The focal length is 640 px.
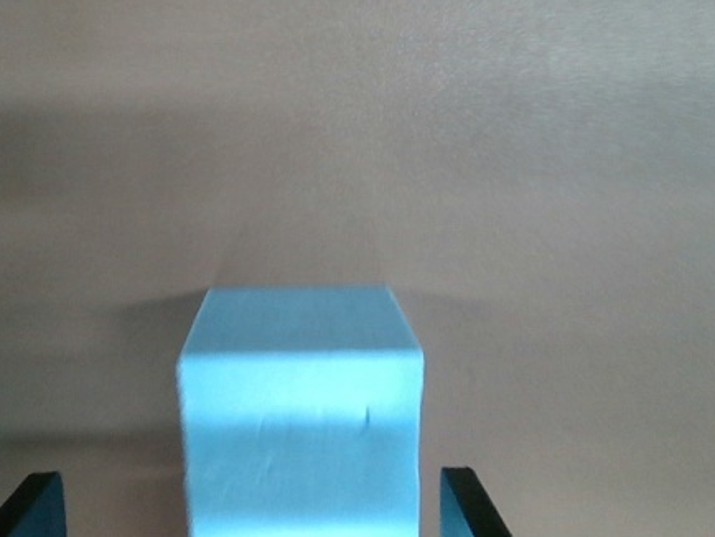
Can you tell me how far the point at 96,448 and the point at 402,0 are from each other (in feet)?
0.589

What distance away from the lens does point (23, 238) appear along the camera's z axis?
0.658ft

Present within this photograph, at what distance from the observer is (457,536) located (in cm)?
13.9

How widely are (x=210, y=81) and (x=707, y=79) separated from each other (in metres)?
0.155

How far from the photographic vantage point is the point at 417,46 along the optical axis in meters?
0.197

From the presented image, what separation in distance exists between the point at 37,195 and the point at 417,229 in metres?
0.125

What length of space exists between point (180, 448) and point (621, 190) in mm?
170

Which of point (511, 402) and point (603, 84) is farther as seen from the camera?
point (511, 402)

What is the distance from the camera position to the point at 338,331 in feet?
0.565

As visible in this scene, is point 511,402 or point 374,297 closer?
point 374,297

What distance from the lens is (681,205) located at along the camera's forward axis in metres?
0.216

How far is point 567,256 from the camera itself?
218mm

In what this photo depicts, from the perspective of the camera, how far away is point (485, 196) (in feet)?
0.690

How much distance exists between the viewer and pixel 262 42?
0.192 metres

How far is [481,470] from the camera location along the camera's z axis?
0.773 feet

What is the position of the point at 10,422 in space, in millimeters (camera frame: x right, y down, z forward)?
(-122, 54, 213)

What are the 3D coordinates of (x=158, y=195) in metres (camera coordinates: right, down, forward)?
(-0.064, -0.024, 0.201)

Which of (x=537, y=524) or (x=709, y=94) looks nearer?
(x=709, y=94)

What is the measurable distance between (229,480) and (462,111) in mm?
129

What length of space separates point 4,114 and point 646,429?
0.796ft

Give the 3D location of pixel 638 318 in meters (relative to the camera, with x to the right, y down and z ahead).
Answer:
(0.094, 0.017, 0.225)
